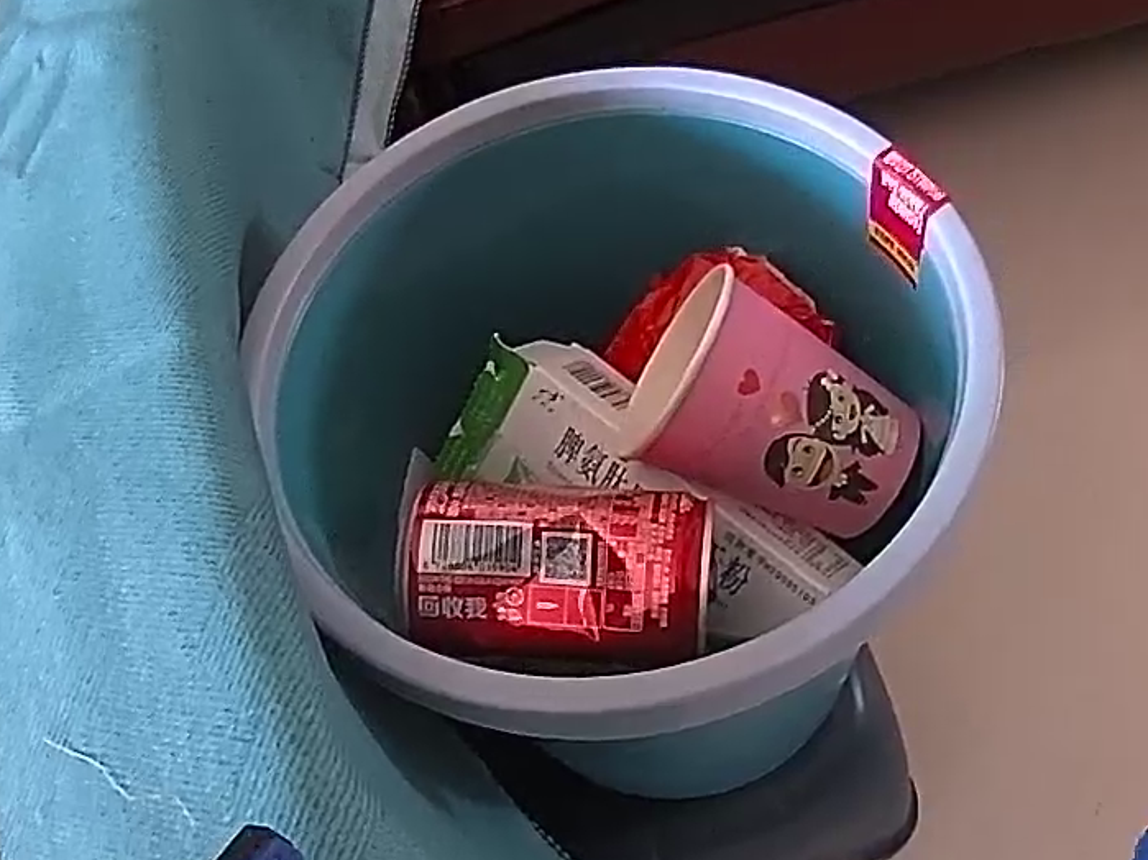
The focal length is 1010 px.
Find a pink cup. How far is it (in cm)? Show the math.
Location: (748, 407)
Endpoints: (738, 499), (817, 341)
Span in pixels = sqrt((817 - 738)^2 + (499 - 341)^2) = 177 px
Actual span: about 5.7 cm
Distance = focal length * actual span / span in pixels = 1010 * 5.7 / 177 = 32.5 cm
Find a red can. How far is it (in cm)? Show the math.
Location: (501, 570)
Endpoints: (399, 568), (707, 580)
Span in pixels = sqrt((707 - 399)^2 + (580 - 568)^2) = 308 px
Actual span: about 9.2 cm
Distance = focal length * actual span / span in pixels = 1010 * 9.2 / 308 = 30.2 cm
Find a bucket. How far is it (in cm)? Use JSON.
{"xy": [529, 215], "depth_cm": 36.6}
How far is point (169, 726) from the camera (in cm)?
18.9
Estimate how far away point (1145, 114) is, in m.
0.884
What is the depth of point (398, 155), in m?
0.321
